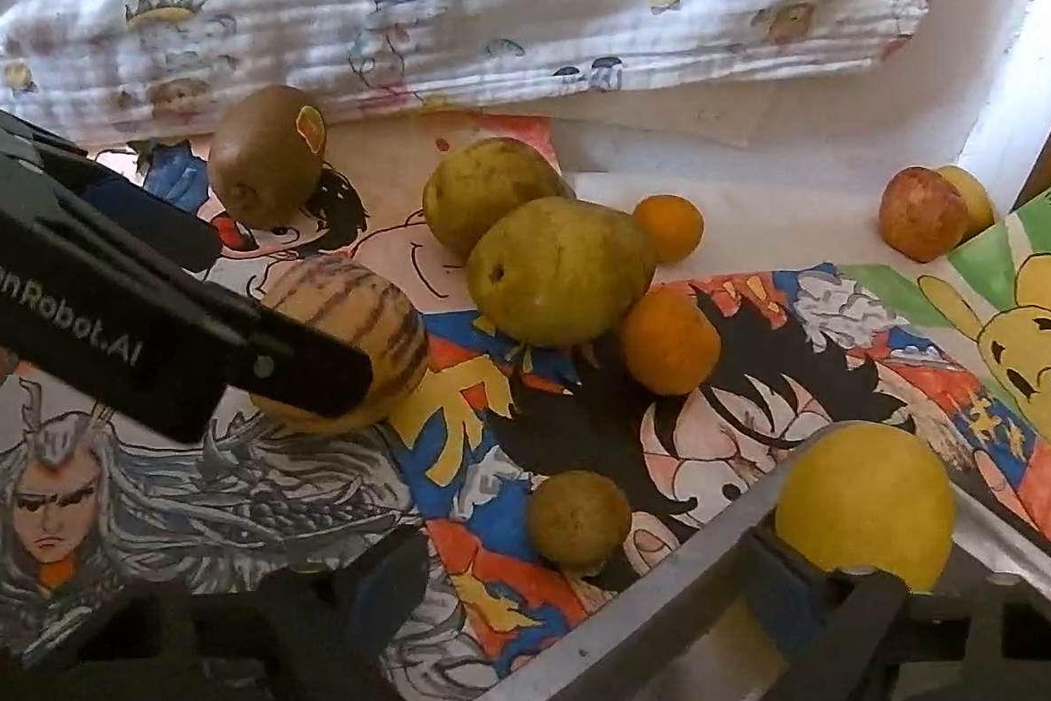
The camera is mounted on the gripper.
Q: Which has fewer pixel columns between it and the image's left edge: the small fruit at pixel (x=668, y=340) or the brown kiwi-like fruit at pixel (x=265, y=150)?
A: The brown kiwi-like fruit.
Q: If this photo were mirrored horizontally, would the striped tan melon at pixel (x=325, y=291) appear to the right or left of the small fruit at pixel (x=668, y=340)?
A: Right.
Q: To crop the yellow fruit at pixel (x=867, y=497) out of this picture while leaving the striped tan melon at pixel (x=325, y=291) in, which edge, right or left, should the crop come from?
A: Right.
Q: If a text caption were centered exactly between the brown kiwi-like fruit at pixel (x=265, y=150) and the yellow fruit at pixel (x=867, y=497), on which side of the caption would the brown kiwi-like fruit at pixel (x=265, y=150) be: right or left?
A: Left.
